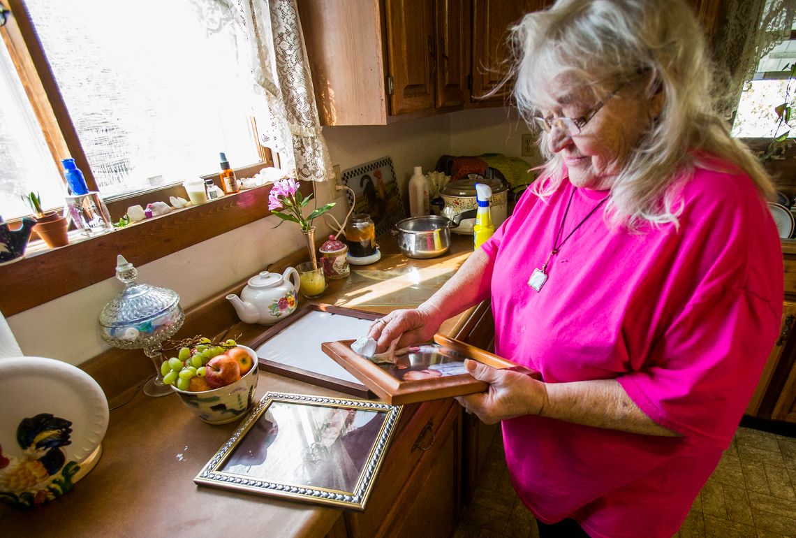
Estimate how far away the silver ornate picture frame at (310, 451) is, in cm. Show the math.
Opposite edges: (194, 477), (367, 503)
Physical span ≈ 29.1 cm
Span in pixels = √((367 − 194)² + (503 − 477)²) = 175 px
Focal length ≈ 400 px
Depth = focal length × physical span / span in pixels = 400 × 29.1 / 175 = 66.5 cm
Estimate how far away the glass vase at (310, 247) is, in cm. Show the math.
Opposite edges: (310, 226), (314, 269)
Physical span ≈ 13.3 cm
Span in pixels = √((314 − 310)² + (269 − 226)²) = 43 px
Depth = focal length × physical span / span in pixels = 400 × 13.3 / 43 = 123.7 cm
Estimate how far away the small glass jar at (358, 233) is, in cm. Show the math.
Opposite edges: (360, 213), (360, 257)
Physical span ≈ 15.7 cm
Span in pixels = 257 − 213 = 44 px
Depth = focal length × physical span / span in pixels = 400 × 15.7 / 44 = 142.7 cm
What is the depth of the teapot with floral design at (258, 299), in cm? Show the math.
Opposite edges: (225, 296), (298, 296)
Physical span ≈ 19.2 cm
Span in pixels = 298 − 225 = 73 px
Depth = focal length × physical span / span in pixels = 400 × 19.2 / 73 = 105.2 cm
